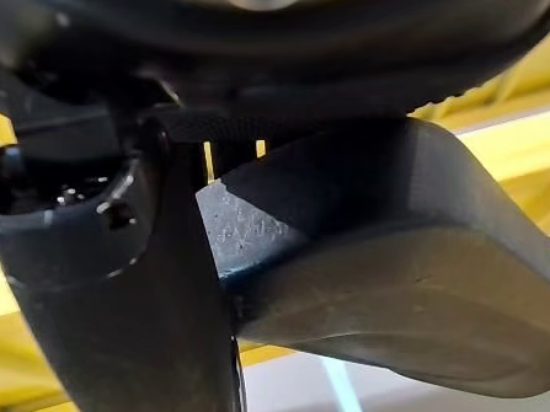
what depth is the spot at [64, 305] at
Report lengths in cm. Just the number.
5.8

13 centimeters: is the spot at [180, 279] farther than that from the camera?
no

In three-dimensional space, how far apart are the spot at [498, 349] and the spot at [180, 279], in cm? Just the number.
10.9

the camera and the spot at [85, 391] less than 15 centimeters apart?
yes

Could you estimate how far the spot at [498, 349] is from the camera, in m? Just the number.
0.121

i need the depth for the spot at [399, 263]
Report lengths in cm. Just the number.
8.3

